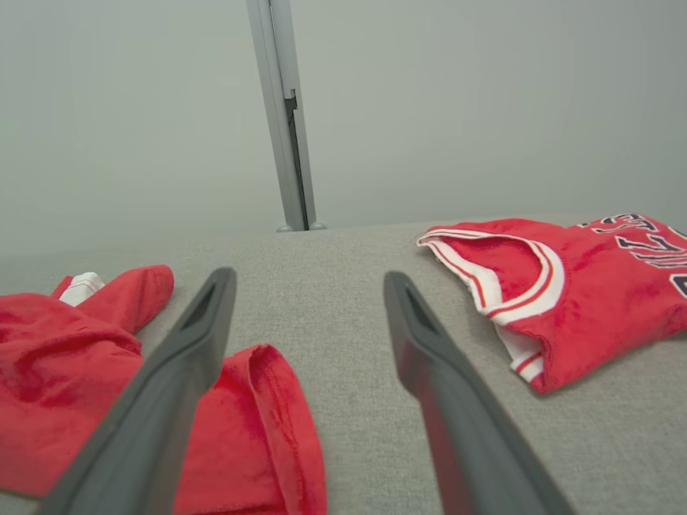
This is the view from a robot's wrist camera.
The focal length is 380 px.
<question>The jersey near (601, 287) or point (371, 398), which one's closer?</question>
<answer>point (371, 398)</answer>
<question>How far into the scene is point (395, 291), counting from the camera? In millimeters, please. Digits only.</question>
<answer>97</answer>
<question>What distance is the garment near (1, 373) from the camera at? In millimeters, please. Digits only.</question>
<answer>202</answer>
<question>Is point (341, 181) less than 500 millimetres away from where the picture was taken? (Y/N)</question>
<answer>N</answer>
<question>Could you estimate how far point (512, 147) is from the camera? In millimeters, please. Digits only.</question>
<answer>688</answer>
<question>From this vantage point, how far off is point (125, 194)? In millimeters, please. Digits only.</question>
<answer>749</answer>
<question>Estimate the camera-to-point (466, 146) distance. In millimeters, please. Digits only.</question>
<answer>690</answer>
